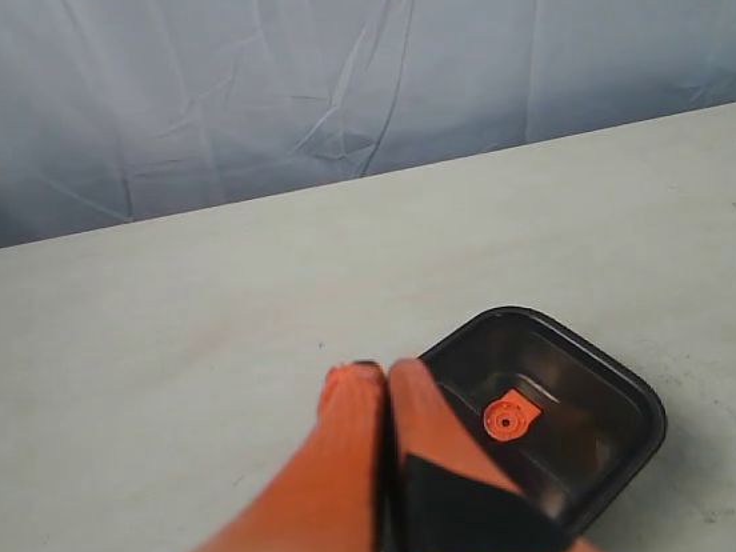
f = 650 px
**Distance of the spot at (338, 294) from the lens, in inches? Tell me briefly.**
In camera coordinates, the spot at (338, 294) has a depth of 24.7 inches.

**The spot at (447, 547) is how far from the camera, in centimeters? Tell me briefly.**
The spot at (447, 547) appears at a camera distance of 6.5 centimeters.

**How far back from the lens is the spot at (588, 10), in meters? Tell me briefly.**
The depth of the spot at (588, 10) is 0.751 meters.

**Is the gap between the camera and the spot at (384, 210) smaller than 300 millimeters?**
no

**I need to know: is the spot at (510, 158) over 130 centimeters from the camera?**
no

